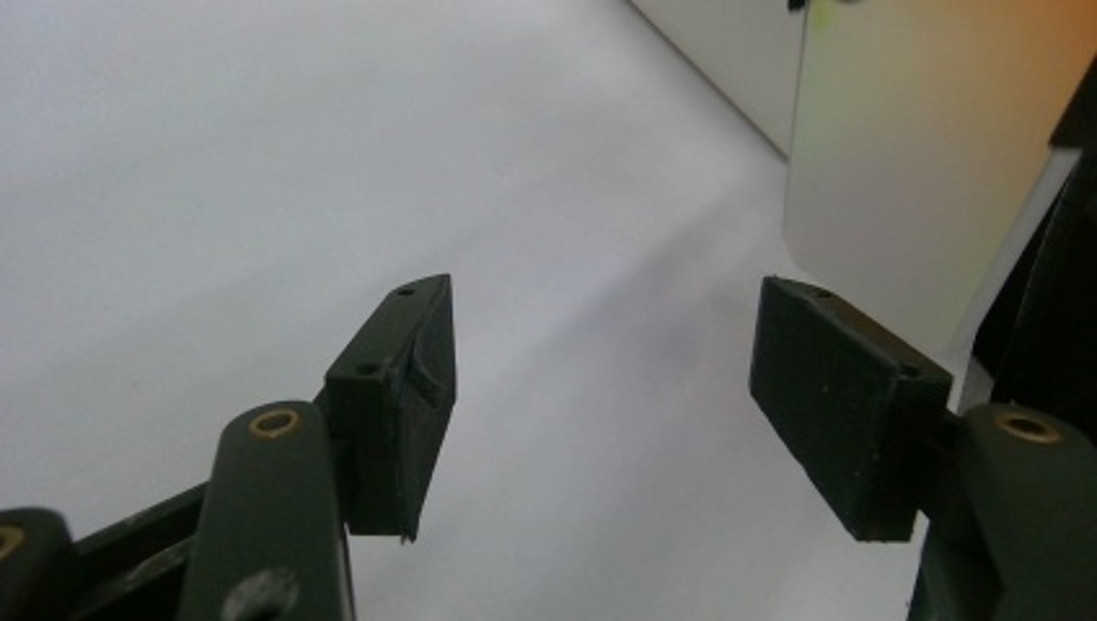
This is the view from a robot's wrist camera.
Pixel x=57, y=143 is 0.000 m above the table.
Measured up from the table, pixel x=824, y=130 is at 0.094 m.
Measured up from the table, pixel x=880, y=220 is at 0.088 m.
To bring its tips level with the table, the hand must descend 0.092 m.
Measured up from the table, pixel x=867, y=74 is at 0.117 m.
